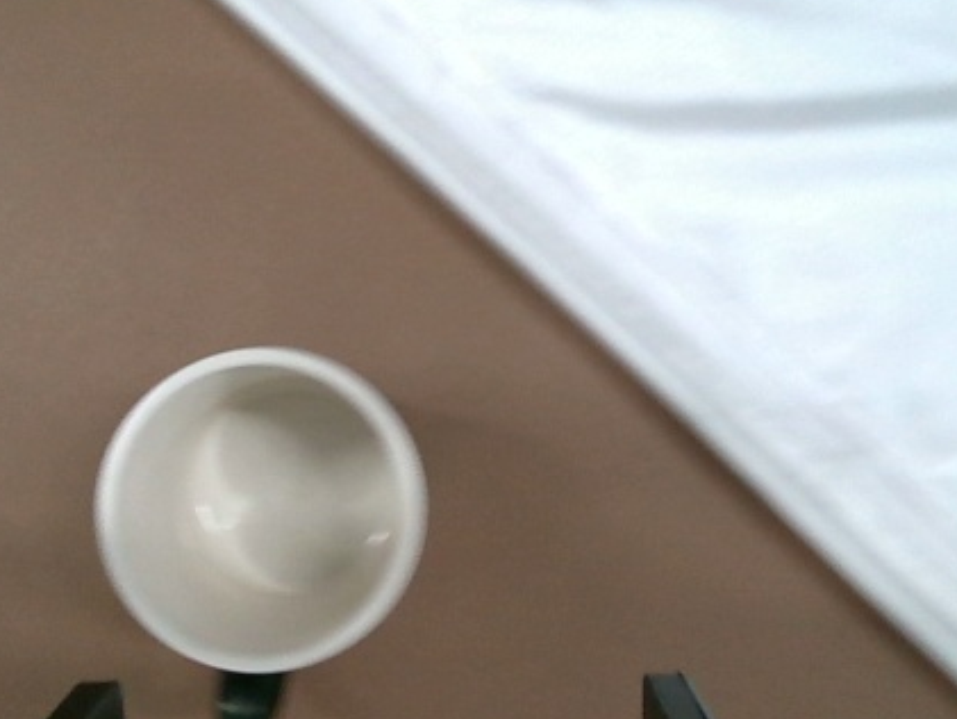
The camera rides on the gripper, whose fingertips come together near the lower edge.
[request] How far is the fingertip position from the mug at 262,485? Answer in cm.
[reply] 15.6 centimeters
